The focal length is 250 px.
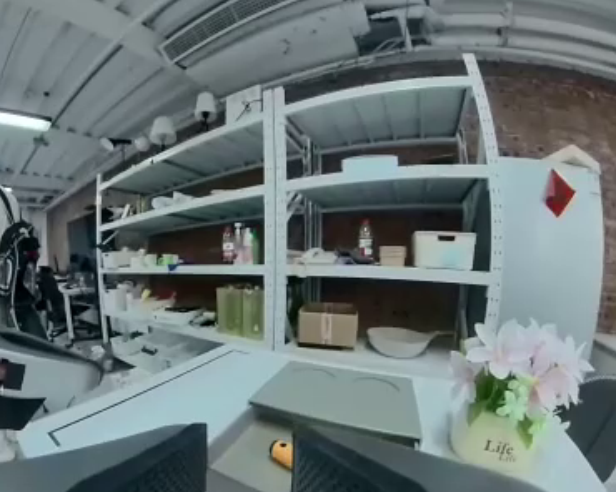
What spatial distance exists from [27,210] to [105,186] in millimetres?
4841

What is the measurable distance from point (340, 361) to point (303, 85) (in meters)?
2.103

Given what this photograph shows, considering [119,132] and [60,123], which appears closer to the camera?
[60,123]

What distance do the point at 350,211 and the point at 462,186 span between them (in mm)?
750

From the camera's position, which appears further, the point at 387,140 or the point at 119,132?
the point at 119,132

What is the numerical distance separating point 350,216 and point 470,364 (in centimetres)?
155.0

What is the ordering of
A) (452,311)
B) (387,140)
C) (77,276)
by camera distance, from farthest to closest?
(77,276) → (387,140) → (452,311)

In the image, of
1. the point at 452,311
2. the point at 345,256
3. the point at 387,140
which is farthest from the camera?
the point at 387,140

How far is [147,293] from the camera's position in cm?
182.8

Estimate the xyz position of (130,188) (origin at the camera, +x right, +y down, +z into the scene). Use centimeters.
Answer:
(-170.8, -66.0, 215.6)

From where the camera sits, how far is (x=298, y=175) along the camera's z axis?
1.948 metres

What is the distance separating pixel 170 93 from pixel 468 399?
10.799 feet

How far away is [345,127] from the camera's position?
5.071ft

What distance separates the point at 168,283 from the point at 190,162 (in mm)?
1270

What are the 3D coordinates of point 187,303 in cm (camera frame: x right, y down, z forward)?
(-115.7, 52.9, 219.9)

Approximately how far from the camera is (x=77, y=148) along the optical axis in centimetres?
288.5

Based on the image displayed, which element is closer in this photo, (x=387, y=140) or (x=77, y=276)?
(x=387, y=140)

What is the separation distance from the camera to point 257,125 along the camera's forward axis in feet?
4.728

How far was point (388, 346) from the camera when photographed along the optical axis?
111.5cm

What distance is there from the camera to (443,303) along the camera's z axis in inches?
60.83

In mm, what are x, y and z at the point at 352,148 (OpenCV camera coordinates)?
(314, -674, 1798)

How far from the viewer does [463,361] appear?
296 mm

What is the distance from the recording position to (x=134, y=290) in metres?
1.982
